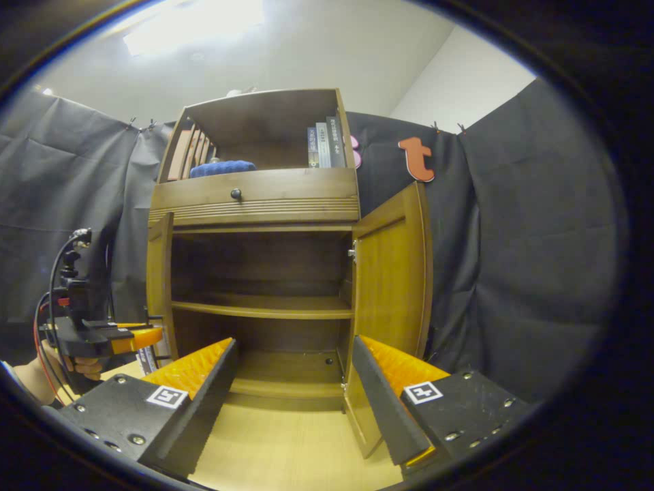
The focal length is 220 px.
Which one is farther, camera-wise: the point at [375, 326] or the point at [431, 216]? Answer in a sentence.
Answer: As for the point at [375, 326] and the point at [431, 216], the farther away is the point at [431, 216].
Find the depth of the blue cloth. Answer in a sentence. Don't guess: give missing if it isn't shown.
Answer: The blue cloth is at a depth of 50 centimetres.
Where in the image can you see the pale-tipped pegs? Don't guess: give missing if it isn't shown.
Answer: missing
